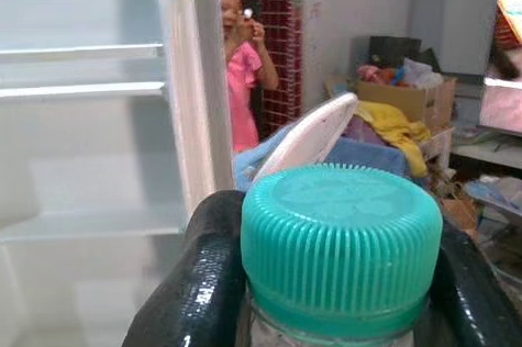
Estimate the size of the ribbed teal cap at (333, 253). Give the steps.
Actual span ≈ 2.9 cm
Endpoints: (242, 247), (435, 261)
Span in the image = √((435 − 242)² + (261 − 247)²) = 194 px
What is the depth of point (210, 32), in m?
0.594
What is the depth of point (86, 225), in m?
0.653
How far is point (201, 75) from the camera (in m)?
0.607
